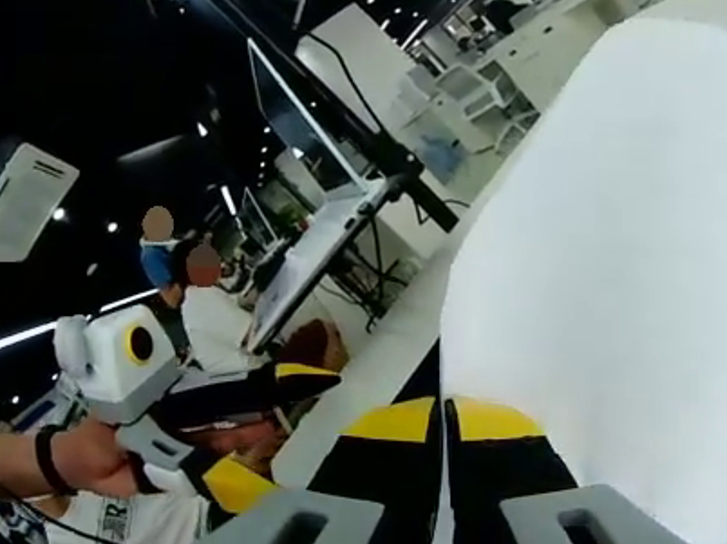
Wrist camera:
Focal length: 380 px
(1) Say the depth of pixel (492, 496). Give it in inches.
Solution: Approx. 2.6in
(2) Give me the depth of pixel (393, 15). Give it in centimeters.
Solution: Approx. 459.4cm
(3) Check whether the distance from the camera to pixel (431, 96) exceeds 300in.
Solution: Nope
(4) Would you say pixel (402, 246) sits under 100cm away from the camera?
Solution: Nope
